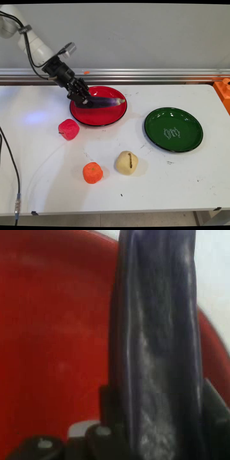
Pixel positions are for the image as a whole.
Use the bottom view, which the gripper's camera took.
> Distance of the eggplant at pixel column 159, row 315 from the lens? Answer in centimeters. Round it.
17 centimeters
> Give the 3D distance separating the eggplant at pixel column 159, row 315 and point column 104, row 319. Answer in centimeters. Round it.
14 centimeters
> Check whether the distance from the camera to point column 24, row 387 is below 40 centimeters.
Yes
